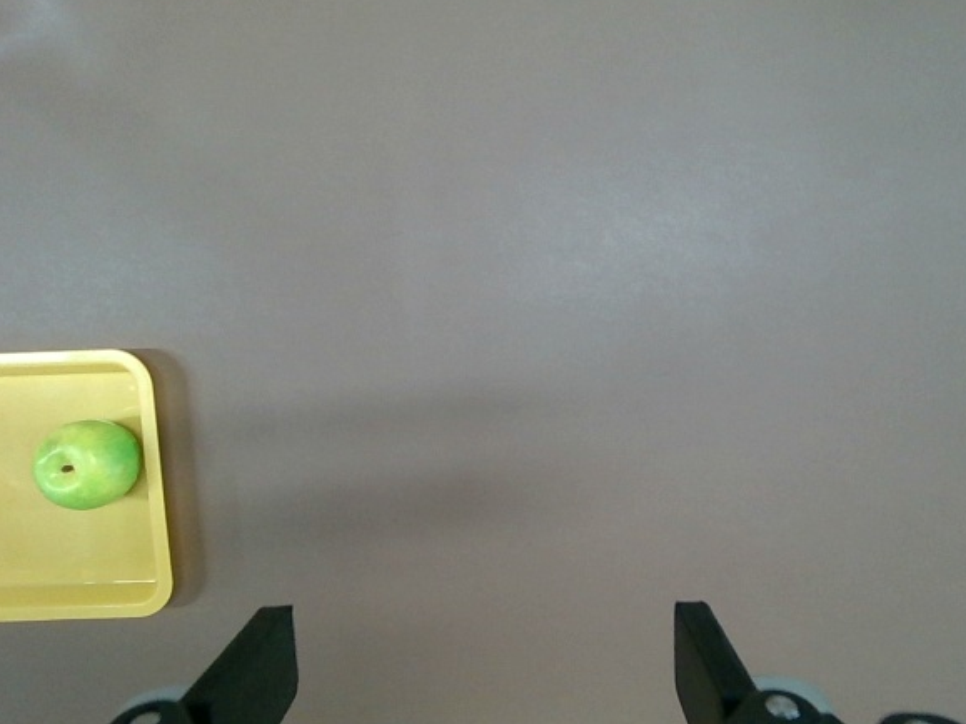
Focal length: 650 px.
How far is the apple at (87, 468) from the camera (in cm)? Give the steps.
Actual size ≈ 8.0 cm
Edges: (87, 421), (87, 509)
Size in pixels = 509 - 421 = 88 px
Distance from the camera = focal length * actual size / size in pixels = 650 * 8.0 / 88 = 59.1 cm
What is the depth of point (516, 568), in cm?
64.3
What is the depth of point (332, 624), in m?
0.653
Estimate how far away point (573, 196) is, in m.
0.600
